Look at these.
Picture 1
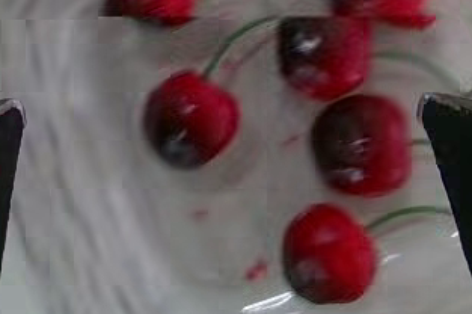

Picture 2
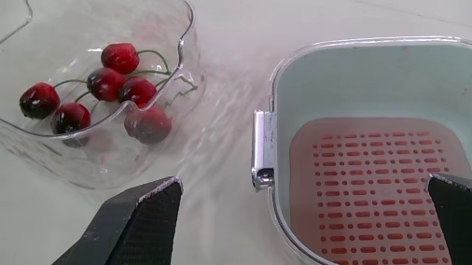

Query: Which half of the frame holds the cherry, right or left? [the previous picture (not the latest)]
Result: Right
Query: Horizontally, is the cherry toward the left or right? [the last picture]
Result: Left
